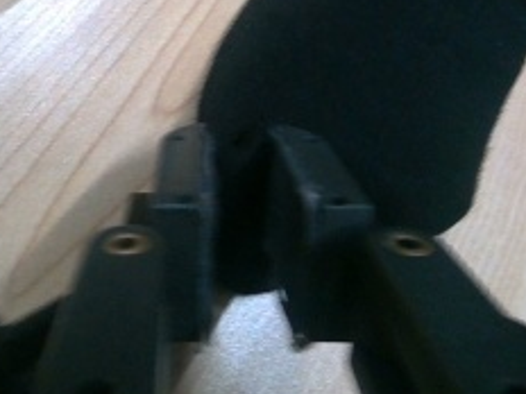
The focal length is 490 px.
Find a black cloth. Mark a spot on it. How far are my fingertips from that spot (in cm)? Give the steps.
Where the fingertips would meet: at (234, 184), depth: about 11.4 cm
Black cloth: at (395, 21), depth: about 14.0 cm
Ahead = object depth - fingertip depth = 14.0 - 11.4 = 2.6 cm
Right of the fingertips: about 4.8 cm
Down from the fingertips: about -4.5 cm
Straight-line distance = sqrt(ahead^2 + right^2 + down^2) = sqrt(2.6^2 + 4.8^2 + (-4.5)^2) = 7.1 cm
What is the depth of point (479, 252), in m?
0.126
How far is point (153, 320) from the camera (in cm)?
5.6
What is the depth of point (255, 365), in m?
0.102
